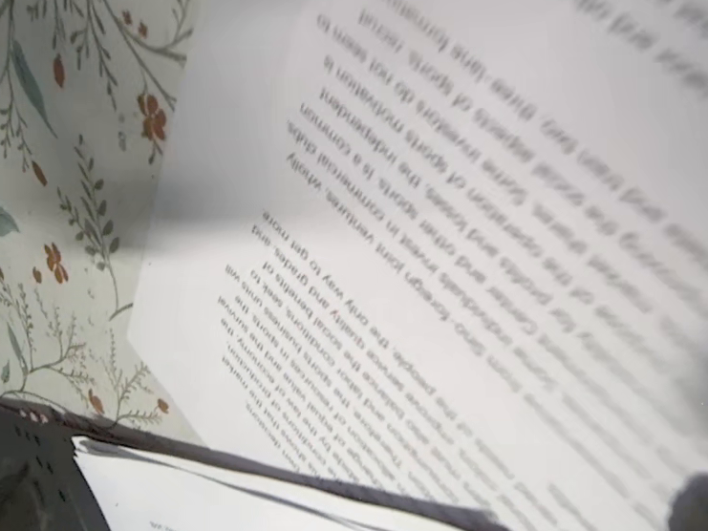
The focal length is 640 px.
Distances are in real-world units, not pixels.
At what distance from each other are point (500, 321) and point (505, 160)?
0.101 ft

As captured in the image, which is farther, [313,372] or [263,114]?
[313,372]

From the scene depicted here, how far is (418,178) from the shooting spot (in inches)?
4.83

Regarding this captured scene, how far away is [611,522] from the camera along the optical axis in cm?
12.8

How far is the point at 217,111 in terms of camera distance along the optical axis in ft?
0.504

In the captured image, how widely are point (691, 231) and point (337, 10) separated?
7.1cm

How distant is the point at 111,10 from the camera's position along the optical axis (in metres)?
0.166

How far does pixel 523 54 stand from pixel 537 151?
0.015 m

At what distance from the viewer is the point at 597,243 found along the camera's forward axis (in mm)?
105

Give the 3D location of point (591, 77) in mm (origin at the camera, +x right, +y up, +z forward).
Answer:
(36, 27, 93)

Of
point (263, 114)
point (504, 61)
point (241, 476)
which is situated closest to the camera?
point (504, 61)

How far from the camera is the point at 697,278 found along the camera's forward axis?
0.318 feet

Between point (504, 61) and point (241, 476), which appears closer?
point (504, 61)

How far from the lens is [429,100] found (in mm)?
113

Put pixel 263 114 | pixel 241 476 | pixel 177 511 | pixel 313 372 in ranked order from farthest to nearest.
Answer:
pixel 177 511 > pixel 241 476 > pixel 313 372 > pixel 263 114

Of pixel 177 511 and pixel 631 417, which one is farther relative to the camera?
pixel 177 511

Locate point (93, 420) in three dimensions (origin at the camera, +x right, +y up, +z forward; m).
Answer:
(-0.112, -0.059, 0.293)

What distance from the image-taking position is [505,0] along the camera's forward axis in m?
0.096

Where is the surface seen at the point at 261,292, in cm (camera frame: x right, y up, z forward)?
(-2.4, -0.5, 17.3)

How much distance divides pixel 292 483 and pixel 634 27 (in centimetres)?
15.6

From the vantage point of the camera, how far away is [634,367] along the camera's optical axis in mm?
110

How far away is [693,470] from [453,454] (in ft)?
0.166

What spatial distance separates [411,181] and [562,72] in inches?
1.48
